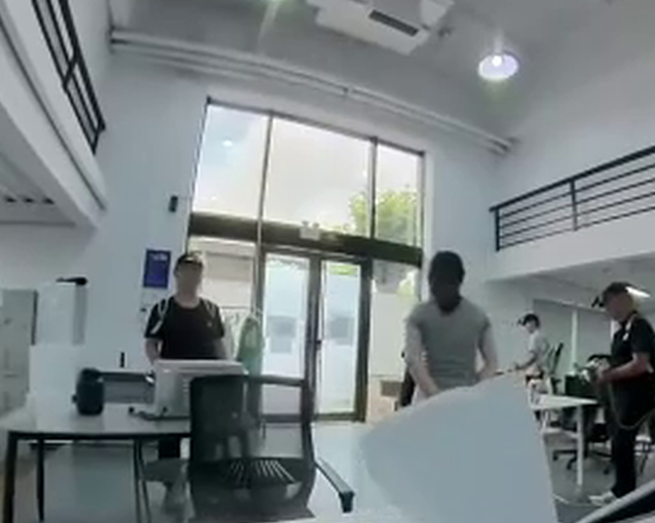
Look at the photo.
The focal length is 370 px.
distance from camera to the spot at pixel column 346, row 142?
6.52 metres
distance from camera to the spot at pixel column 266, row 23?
5.32 metres
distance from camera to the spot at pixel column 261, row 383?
1.56 metres
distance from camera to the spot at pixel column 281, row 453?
1.43 metres
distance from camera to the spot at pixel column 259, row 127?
5.97 metres
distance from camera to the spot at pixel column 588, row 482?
2.69 metres
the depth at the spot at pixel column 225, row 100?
5.68 metres
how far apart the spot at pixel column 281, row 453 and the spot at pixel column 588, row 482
3.35 metres
